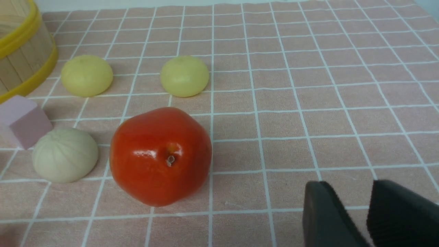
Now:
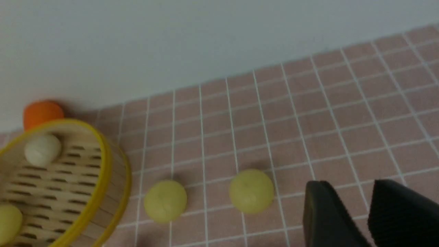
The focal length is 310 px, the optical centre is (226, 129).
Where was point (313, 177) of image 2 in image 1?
[251, 80]
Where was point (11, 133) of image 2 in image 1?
out of view
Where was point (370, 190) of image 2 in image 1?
[305, 93]
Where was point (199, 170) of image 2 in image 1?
[134, 65]
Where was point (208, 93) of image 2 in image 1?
[163, 16]
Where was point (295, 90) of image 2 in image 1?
[249, 23]
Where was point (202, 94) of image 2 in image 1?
[157, 16]
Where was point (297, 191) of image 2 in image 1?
[232, 89]
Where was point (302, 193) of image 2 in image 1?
[238, 90]
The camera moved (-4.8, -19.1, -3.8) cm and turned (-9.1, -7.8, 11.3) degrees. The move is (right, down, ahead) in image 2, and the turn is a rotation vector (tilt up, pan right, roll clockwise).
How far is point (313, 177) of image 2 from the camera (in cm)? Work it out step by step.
Same point in image 1: (251, 80)
Lens distortion: small
With the camera's turn undone = (251, 80) rotated by (9.1, 7.8, -11.3) degrees = (280, 18)
Disparity in y = 18 − 177 = -159 px
Pixels from centre = 18 − 129 = -111 px
Depth = (focal length × move down − pixels from centre × move ahead) / disparity = (310 × (-19.1) − (-111) × (-3.8)) / (-159) = (-5921 − 421.8) / (-159) = -6342.8 / (-159) = 39.9 cm
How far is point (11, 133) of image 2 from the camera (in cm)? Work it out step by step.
Same point in image 1: out of view, so can't triangulate
Depth ≈ 60.0 cm
